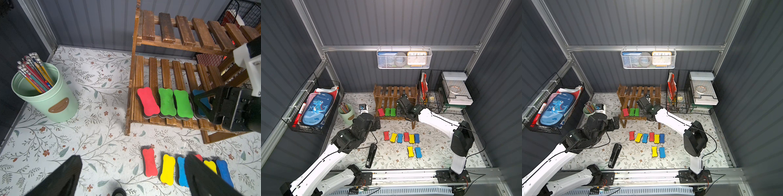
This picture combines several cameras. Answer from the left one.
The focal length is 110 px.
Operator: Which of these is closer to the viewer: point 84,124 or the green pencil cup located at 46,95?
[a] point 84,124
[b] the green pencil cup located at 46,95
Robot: [b] the green pencil cup located at 46,95
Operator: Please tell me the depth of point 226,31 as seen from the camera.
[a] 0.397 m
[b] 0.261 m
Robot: [b] 0.261 m
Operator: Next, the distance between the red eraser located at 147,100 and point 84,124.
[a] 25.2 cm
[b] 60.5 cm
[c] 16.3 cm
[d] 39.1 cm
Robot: [a] 25.2 cm
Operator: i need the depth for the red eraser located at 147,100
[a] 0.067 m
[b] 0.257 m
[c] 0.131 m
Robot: [b] 0.257 m
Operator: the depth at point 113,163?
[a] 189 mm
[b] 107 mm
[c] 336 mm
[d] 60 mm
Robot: [c] 336 mm
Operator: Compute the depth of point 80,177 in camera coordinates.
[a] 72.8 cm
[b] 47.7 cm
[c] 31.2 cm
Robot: [c] 31.2 cm
